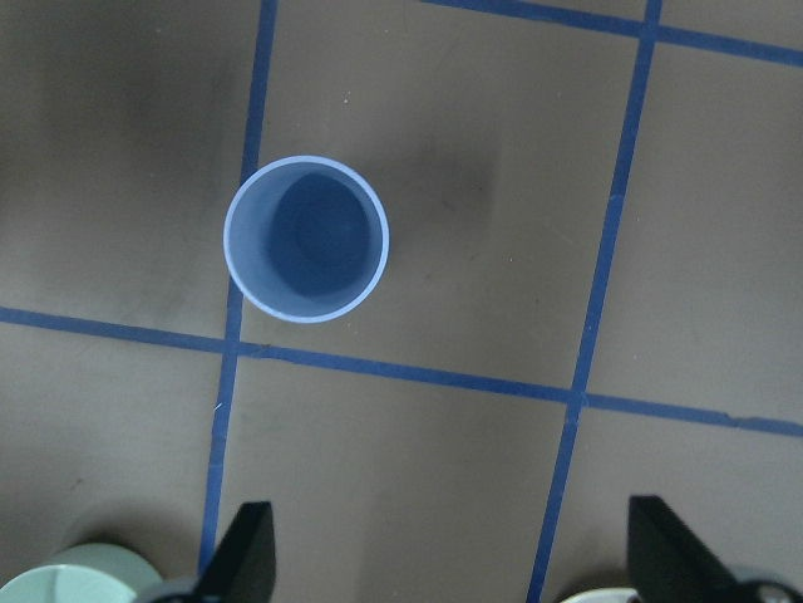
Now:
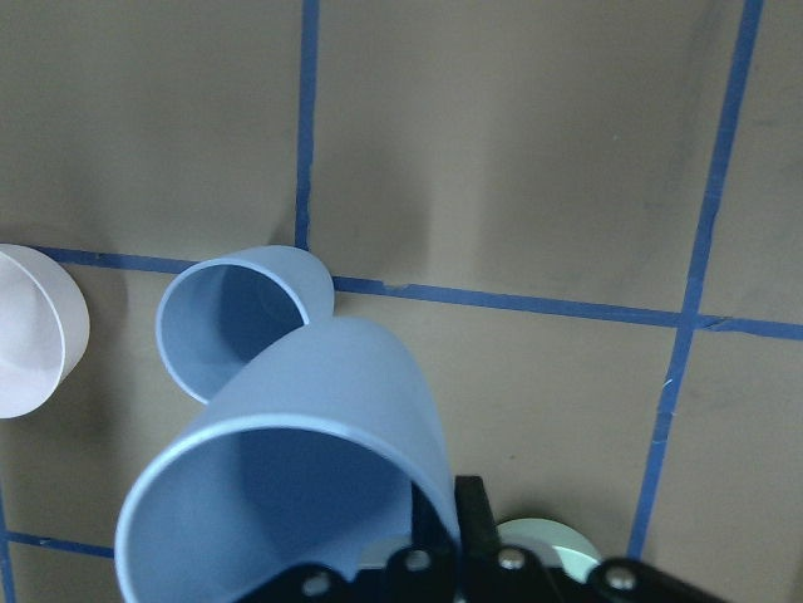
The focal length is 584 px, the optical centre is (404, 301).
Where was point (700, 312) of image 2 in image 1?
[241, 339]
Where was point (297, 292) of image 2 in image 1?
out of view
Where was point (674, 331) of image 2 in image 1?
[220, 356]
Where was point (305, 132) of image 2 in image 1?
out of view
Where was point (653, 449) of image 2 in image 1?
[211, 471]
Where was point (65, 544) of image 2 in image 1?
out of view
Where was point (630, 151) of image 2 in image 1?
[167, 190]
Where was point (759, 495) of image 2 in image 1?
[312, 519]
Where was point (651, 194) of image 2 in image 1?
[189, 229]
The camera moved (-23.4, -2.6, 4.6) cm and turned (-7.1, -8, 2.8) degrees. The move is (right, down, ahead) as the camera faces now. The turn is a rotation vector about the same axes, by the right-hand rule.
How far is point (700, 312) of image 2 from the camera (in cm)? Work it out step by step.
Same point in image 1: (241, 339)
Lens distortion: small
Corrected for the turn = (241, 339) rotated by (7.1, 8, -2.8) degrees = (327, 272)
Disparity in x = 327 - 700 = -373 px
Pixels from centre = 327 - 404 = -77 px
Depth = (focal length * move right - pixels from centre * move ahead) / disparity = (584 * (-23.4) - (-77) * 4.6) / (-373) = (-13665.6 - (-354.2)) / (-373) = -13311.4 / (-373) = 35.7 cm
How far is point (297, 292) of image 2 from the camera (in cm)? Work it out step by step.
Same point in image 1: out of view, so can't triangulate
Estimated depth: about 27.6 cm
